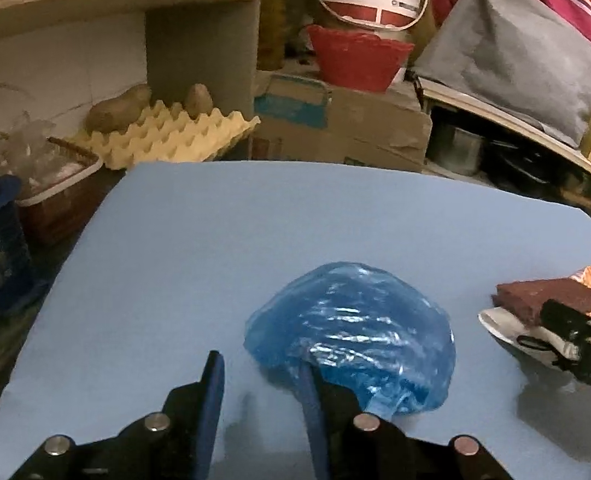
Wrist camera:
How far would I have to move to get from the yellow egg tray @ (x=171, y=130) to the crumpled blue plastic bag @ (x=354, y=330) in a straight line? 55.1cm
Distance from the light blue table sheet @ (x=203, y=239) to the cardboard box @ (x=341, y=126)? 47.8cm
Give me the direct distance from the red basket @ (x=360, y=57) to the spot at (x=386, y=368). 64.7cm
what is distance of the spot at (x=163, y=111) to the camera 63.4cm
